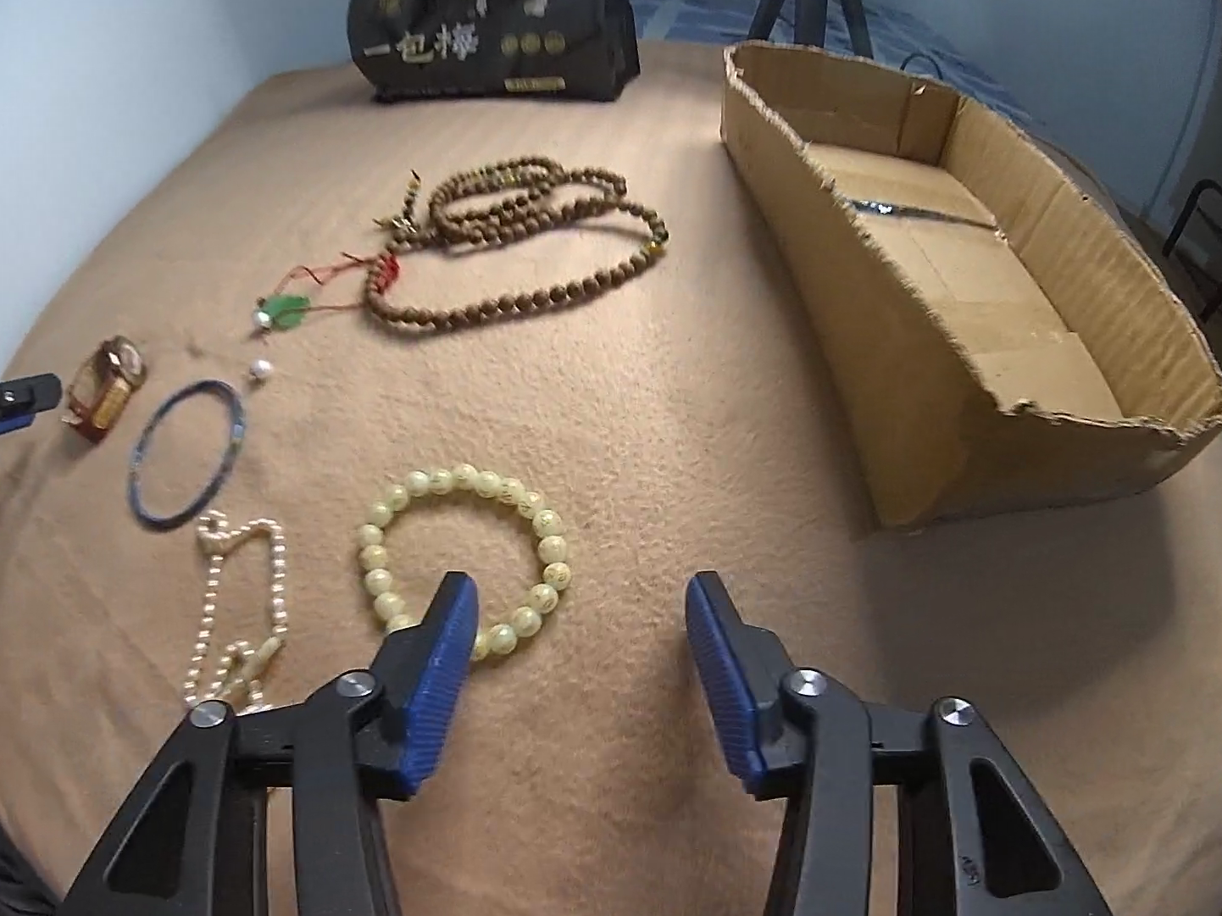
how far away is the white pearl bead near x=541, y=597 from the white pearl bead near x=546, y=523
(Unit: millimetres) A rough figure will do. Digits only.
21
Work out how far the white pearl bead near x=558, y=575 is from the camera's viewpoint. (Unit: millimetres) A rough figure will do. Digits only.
134
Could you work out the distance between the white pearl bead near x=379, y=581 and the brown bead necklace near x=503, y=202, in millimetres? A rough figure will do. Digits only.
175
